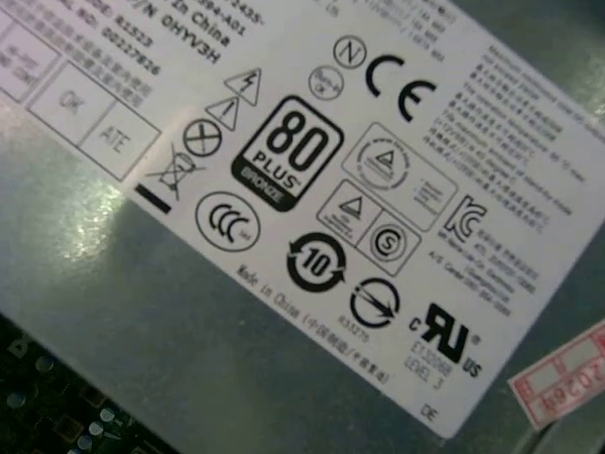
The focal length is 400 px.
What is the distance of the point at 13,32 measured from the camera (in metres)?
0.046

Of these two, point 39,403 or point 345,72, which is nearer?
point 345,72

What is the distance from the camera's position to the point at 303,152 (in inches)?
1.87

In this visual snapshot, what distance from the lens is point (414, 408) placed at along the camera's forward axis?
46 millimetres

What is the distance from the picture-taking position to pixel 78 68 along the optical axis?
46 mm

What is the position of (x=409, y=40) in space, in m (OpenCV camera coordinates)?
(0.013, -0.023, 0.049)

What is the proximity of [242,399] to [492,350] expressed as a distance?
3.0cm

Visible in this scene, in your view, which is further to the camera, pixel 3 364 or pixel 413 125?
pixel 3 364

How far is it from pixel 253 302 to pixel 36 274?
25mm

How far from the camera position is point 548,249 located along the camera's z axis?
49 mm

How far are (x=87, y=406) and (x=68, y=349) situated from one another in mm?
163

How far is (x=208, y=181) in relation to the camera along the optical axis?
0.153 feet

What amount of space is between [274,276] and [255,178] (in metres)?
0.012

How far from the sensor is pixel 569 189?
0.162ft

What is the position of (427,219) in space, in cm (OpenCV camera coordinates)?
(1.5, -0.1, 4.8)

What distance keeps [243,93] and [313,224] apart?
0.058 feet

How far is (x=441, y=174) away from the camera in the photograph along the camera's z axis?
4.8cm

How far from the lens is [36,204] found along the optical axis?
0.045m

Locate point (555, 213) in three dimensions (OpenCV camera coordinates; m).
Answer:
(0.031, -0.002, 0.049)
